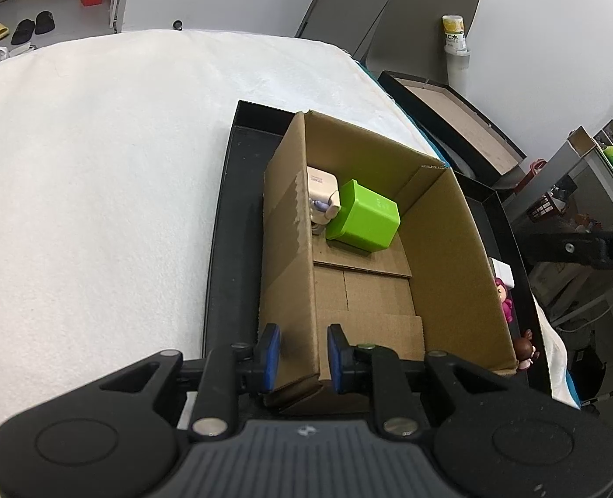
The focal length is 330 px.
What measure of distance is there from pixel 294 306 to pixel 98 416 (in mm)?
117

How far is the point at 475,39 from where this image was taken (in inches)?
32.07

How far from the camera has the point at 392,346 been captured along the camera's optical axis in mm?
263

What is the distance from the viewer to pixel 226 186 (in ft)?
0.98

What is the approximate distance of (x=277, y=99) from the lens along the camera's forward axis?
16.68 inches

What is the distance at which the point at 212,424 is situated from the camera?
0.196 feet

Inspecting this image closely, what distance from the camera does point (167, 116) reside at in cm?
32.6

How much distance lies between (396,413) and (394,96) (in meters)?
0.72

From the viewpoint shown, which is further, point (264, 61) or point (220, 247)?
point (264, 61)

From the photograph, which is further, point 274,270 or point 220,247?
point 220,247

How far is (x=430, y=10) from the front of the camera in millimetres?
692

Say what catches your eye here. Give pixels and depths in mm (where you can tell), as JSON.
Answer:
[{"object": "open cardboard box", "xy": [287, 234], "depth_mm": 191}, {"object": "cream cube", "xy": [321, 186], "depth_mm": 269}, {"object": "green box", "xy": [364, 217], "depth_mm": 270}, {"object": "black tray", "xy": [222, 225]}, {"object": "pink figurine", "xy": [505, 299]}]

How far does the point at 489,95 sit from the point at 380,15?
1.483ft

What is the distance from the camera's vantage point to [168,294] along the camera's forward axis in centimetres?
22.5

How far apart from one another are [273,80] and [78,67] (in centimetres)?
29.8

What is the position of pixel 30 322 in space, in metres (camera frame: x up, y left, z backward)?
(-0.051, 0.198, -0.167)

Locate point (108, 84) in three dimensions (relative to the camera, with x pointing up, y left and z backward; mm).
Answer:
(211, 251, -320)

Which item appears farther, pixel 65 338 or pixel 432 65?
pixel 432 65
